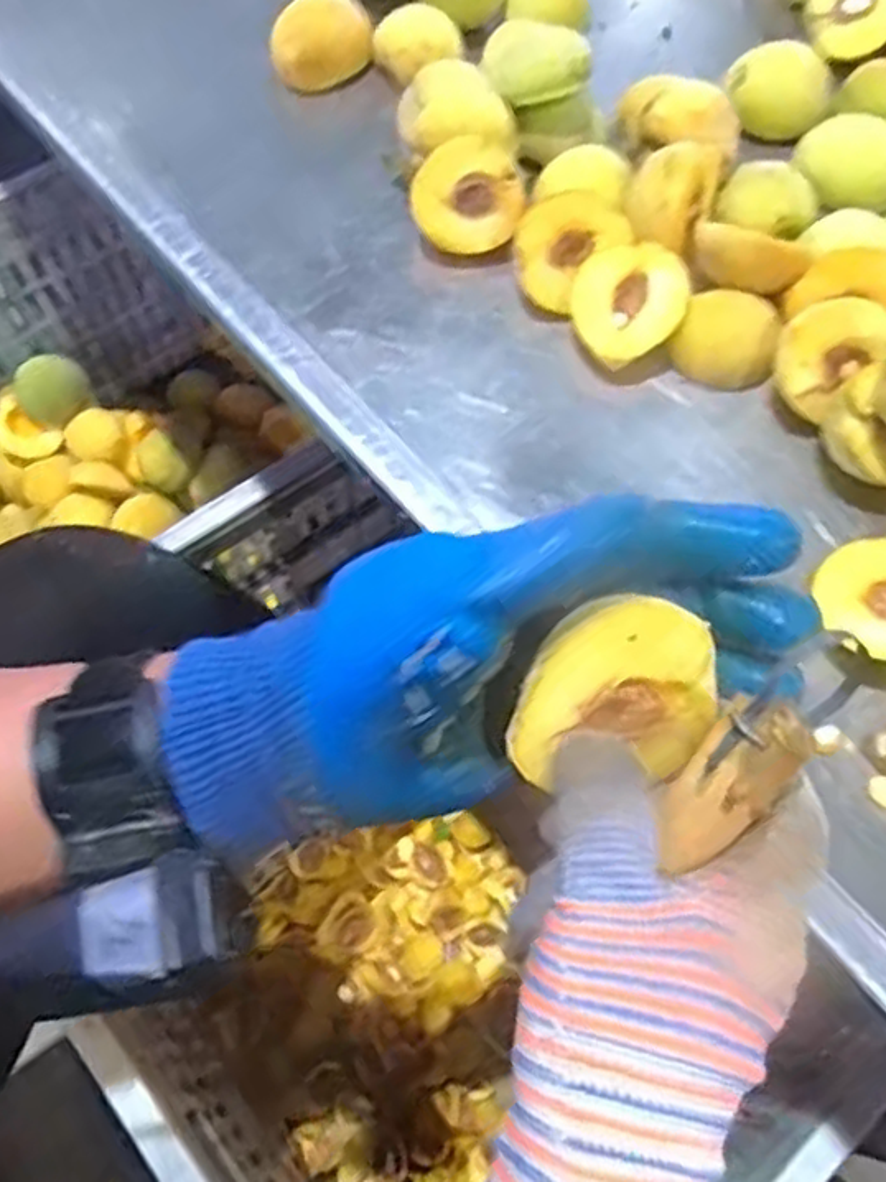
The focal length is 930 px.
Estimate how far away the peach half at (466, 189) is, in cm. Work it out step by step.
Opposite edges: (466, 135), (466, 258)
True span ≈ 6.8 cm
Span in the image = 258 − 135 = 123 px
Distance from the camera = focal length × true span ÷ span in the image = 930 × 6.8 ÷ 123 = 51.4 cm
